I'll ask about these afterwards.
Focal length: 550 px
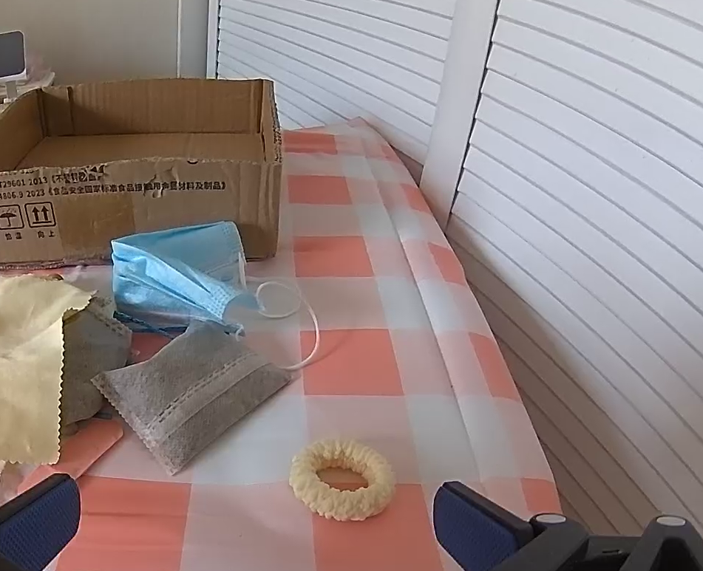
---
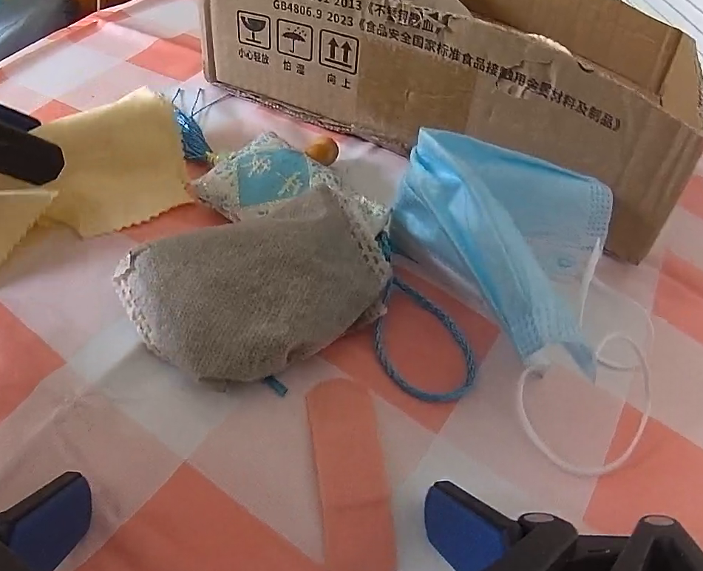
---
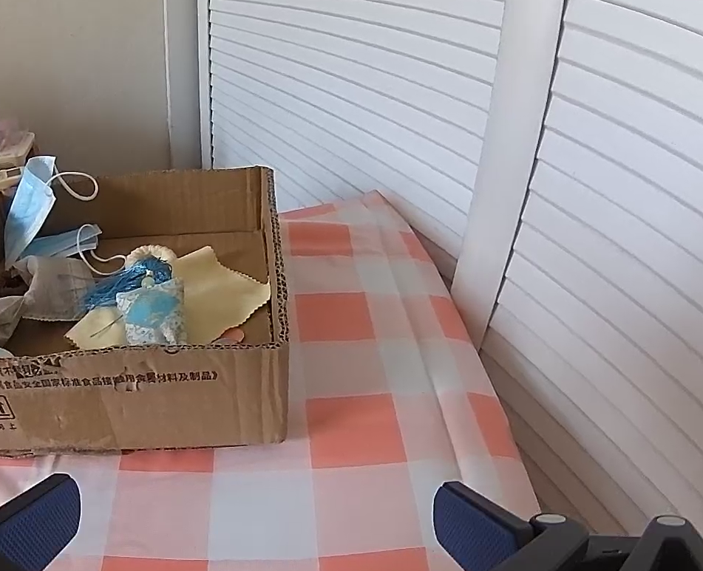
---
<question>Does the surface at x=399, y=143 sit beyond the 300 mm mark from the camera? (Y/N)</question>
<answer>Y</answer>
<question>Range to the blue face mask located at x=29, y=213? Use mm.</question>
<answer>392</answer>
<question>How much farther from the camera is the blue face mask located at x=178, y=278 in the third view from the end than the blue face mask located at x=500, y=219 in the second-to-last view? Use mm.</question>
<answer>115</answer>
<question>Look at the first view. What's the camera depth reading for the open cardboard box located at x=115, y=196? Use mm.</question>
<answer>330</answer>
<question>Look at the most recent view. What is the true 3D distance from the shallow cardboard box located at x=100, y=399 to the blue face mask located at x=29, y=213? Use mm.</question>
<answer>225</answer>
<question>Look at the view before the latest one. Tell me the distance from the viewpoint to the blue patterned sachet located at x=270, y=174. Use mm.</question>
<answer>210</answer>
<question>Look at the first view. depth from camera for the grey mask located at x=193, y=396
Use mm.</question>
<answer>256</answer>
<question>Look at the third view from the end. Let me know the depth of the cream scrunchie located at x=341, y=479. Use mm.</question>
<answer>242</answer>
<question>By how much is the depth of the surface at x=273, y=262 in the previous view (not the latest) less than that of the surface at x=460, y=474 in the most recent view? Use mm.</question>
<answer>122</answer>
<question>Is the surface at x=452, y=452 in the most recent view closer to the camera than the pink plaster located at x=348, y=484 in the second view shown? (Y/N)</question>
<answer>N</answer>
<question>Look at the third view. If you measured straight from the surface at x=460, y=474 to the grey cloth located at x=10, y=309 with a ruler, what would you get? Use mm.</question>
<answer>294</answer>
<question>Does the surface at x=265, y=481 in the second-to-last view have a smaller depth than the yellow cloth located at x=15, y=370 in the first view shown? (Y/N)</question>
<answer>Y</answer>
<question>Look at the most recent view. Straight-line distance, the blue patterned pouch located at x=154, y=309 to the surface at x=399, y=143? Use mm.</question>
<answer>327</answer>
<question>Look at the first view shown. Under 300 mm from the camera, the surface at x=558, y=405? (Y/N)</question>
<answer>N</answer>
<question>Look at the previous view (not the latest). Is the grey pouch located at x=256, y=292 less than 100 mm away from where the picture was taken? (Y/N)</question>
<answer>N</answer>
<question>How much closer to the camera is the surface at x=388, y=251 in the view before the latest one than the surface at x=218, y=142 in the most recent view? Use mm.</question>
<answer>792</answer>
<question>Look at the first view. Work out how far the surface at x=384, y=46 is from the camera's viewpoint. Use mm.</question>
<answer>612</answer>
